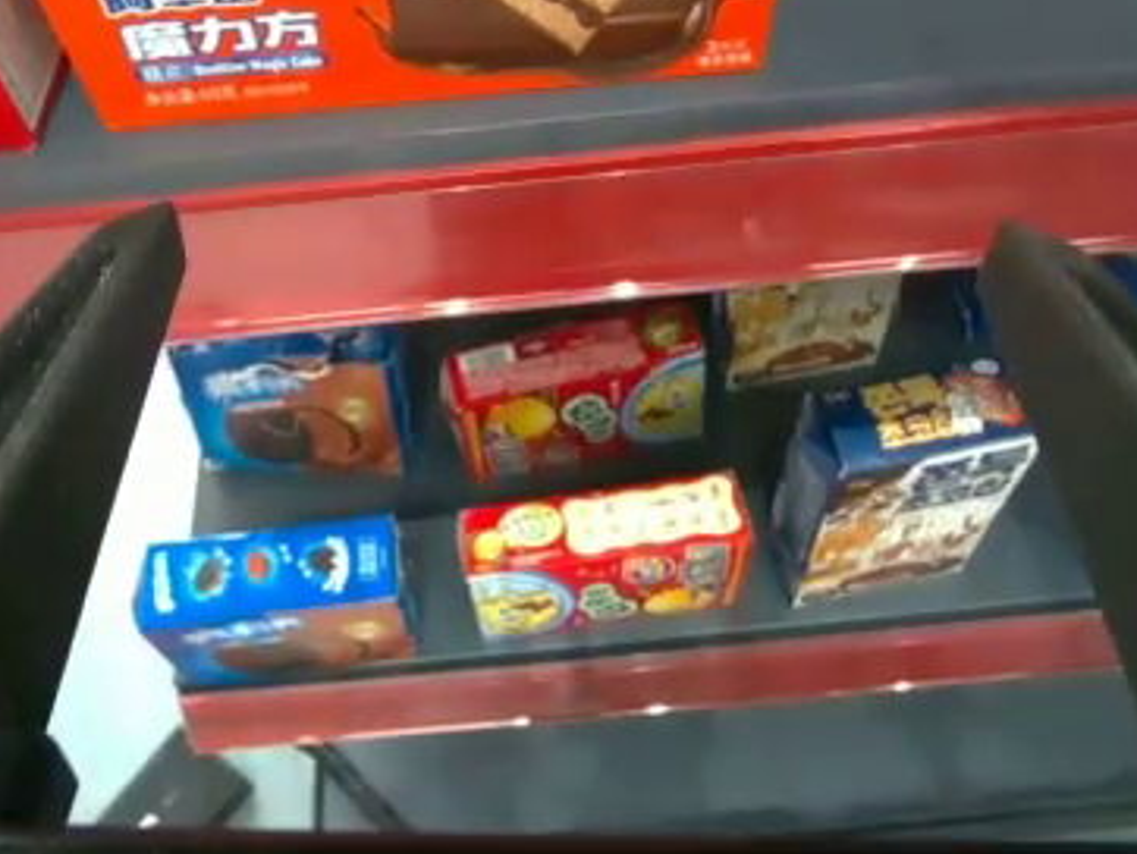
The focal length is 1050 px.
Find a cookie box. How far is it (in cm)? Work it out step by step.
Position in the image: (607, 557)
Opposite edges: (467, 576), (753, 536)
Apparent size = sqrt((753 - 467)^2 + (576 - 536)^2) = 289 px
Physical size: about 15.2 cm
Distance = focal length * physical size / apparent size = 1050 * 15.2 / 289 = 55.2 cm
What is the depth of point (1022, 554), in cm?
58.8
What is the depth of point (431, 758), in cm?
98.5
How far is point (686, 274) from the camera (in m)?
0.272
